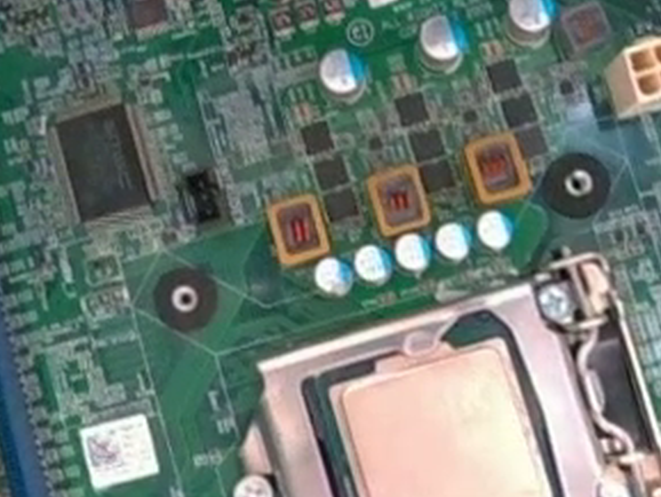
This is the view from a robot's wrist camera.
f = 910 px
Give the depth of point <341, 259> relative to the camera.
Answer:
The camera is 161 mm from point <341, 259>.
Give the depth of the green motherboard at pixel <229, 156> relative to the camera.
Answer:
The camera is 170 mm from the green motherboard at pixel <229, 156>.
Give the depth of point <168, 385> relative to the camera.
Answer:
The camera is 167 mm from point <168, 385>.
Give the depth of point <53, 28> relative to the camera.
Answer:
The camera is 173 mm from point <53, 28>.
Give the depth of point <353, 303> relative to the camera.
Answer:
The camera is 167 mm from point <353, 303>.
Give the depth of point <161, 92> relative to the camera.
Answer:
The camera is 171 mm from point <161, 92>.
